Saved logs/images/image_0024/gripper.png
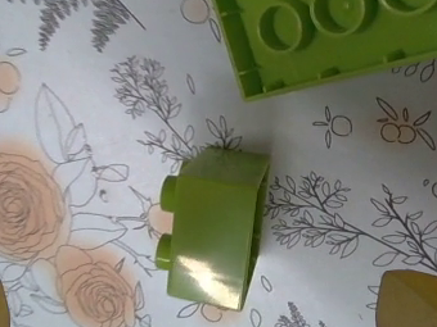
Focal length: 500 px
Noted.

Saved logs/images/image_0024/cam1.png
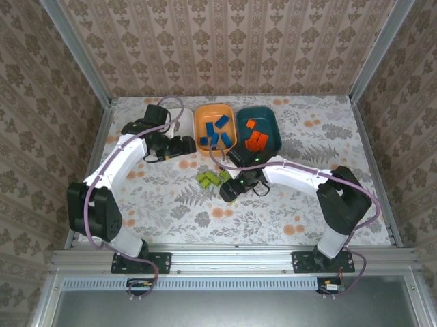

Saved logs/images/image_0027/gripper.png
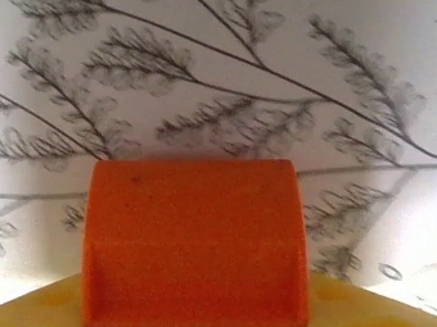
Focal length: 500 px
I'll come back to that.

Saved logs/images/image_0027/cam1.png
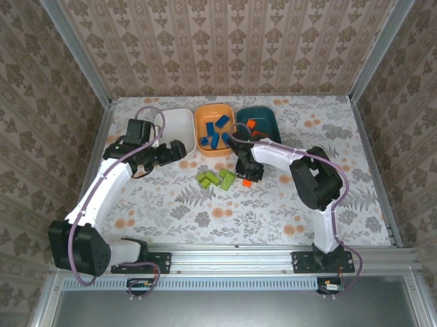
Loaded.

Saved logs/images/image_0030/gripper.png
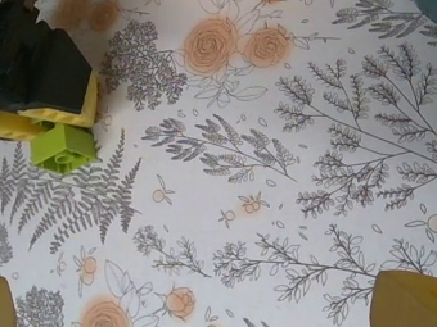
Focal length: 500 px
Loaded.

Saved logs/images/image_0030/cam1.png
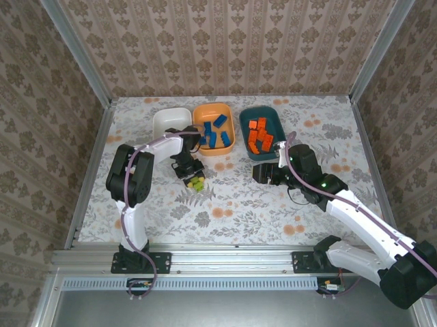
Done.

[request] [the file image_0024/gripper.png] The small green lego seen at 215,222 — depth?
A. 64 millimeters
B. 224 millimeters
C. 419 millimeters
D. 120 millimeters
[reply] D. 120 millimeters
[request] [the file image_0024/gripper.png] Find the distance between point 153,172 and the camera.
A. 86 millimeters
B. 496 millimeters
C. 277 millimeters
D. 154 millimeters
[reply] D. 154 millimeters
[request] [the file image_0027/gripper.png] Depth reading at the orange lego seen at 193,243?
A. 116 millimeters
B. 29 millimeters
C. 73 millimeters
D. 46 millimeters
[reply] C. 73 millimeters
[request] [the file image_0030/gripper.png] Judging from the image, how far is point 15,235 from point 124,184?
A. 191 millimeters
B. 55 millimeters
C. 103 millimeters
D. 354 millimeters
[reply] C. 103 millimeters
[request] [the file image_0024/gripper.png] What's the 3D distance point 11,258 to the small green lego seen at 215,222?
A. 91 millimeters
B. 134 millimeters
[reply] A. 91 millimeters
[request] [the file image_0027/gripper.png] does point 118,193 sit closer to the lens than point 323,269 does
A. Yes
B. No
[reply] A. Yes
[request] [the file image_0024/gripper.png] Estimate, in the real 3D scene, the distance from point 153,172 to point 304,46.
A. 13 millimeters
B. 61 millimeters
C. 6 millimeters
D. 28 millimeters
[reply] B. 61 millimeters
